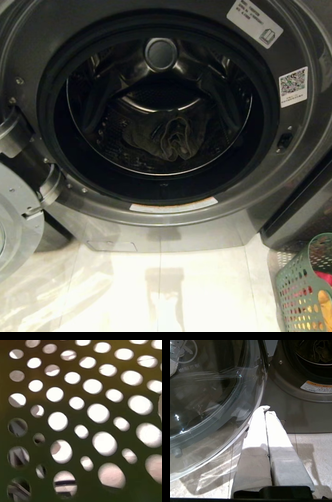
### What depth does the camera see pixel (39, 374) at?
0.269 m

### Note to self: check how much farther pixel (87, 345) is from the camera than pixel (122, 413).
0.037 m

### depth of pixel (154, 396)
0.244 m

